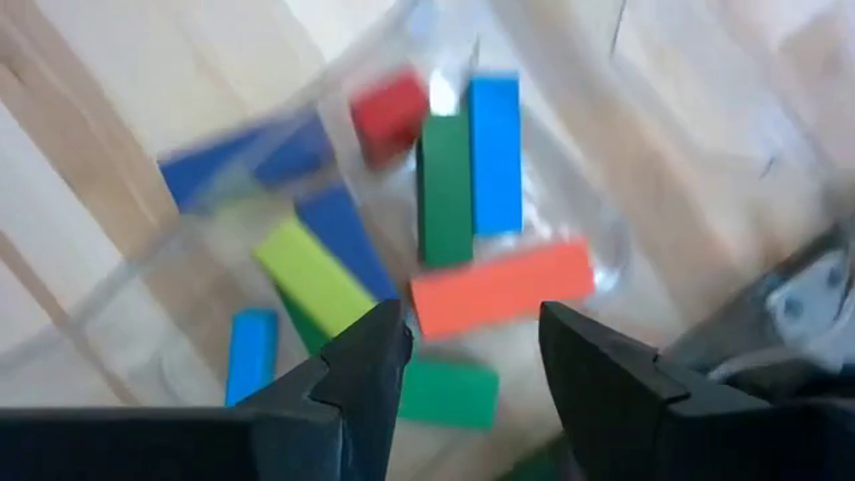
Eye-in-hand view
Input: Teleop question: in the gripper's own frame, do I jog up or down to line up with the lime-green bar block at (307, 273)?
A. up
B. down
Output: B.
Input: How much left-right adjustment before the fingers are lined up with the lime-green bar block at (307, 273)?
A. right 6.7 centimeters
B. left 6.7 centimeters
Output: B.
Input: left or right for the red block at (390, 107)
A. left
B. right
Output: A.
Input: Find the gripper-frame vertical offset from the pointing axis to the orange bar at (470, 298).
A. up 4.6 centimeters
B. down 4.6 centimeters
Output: B.
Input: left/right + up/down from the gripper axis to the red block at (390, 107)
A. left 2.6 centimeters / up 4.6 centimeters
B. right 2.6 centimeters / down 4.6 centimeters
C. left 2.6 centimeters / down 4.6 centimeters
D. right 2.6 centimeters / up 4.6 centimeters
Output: A.
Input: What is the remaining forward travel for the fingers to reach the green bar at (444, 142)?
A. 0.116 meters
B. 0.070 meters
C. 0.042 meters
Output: A.
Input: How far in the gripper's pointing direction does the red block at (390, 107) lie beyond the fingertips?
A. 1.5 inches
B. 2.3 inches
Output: B.
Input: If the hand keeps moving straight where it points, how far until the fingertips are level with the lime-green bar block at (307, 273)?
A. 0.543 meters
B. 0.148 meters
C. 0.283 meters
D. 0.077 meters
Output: D.
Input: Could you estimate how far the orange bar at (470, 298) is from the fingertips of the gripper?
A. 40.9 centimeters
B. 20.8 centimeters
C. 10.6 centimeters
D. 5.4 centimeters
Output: C.
